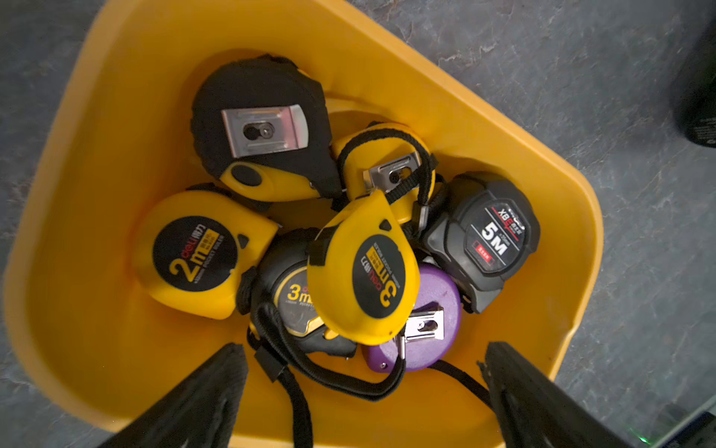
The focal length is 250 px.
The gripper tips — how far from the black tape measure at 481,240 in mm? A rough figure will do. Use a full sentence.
The gap from the gripper tips to the black tape measure at 481,240 is around 100 mm.
